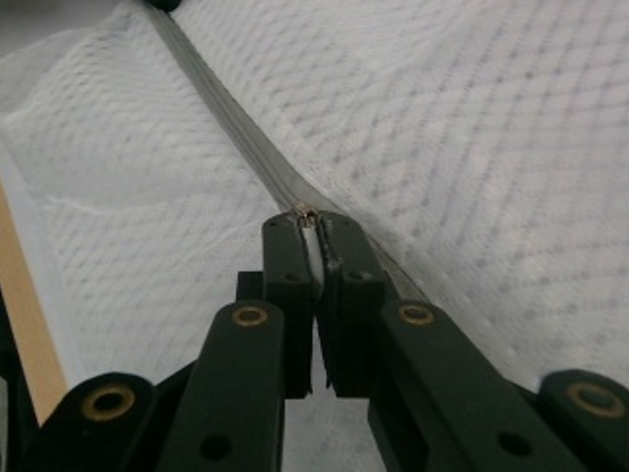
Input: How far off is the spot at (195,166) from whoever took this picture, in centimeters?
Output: 15 cm
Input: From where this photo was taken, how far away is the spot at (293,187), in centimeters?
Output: 13 cm
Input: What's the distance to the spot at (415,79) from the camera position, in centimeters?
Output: 14 cm
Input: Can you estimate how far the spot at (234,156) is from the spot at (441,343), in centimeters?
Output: 10 cm
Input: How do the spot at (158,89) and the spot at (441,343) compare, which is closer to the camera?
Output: the spot at (441,343)
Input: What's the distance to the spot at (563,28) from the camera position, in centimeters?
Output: 13 cm
